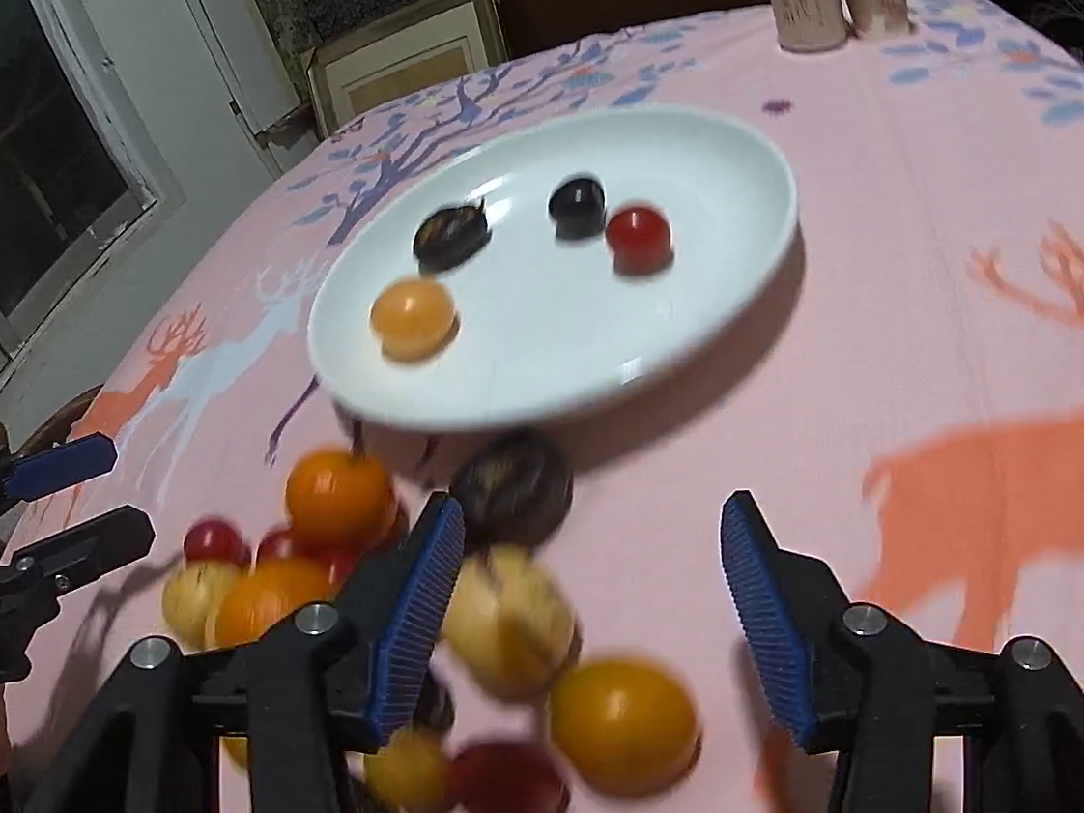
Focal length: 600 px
### Please tell me the depth of the round orange at (340, 500) as seen from the camera. [mm]
~198 millimetres

### Please tell me the depth of the red tomato at (636, 234) as seen from the camera. [mm]
~267 millimetres

### How far should the jaws open to grab the red tomato at (636, 234) in mm?
~28 millimetres

